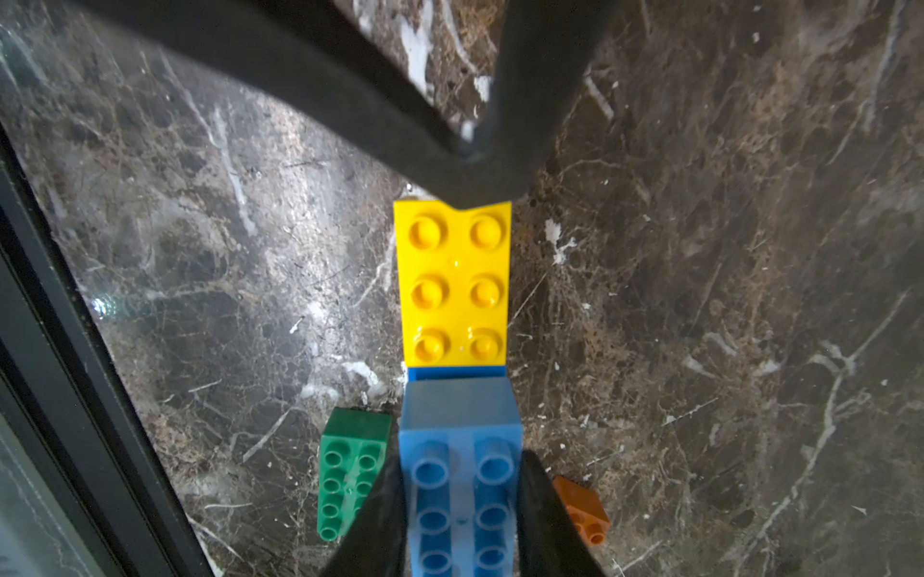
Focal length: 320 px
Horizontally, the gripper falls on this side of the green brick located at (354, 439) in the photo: right
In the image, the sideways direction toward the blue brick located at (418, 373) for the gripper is left.
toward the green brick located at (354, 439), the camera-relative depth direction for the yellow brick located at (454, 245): farther
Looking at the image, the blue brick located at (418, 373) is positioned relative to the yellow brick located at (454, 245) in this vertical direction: down.
